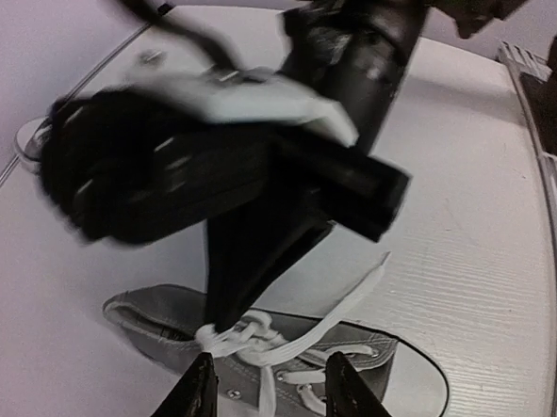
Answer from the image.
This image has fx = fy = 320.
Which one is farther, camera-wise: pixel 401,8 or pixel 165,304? pixel 165,304
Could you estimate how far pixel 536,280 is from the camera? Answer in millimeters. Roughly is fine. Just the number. 254
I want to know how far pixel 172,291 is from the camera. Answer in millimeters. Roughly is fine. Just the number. 228
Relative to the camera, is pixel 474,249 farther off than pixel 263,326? Yes
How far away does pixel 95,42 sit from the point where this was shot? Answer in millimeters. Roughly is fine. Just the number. 484
